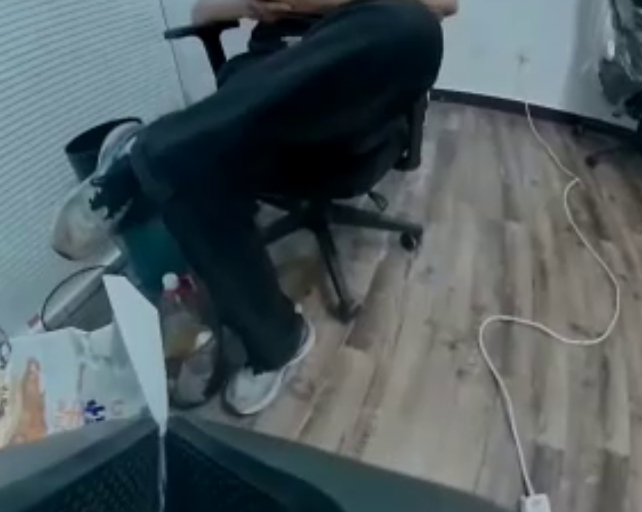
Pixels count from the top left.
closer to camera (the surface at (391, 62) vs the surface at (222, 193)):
The surface at (391, 62).
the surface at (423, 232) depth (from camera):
1266 mm.
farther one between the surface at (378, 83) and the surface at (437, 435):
The surface at (437, 435).
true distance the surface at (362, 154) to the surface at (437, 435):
612 mm.
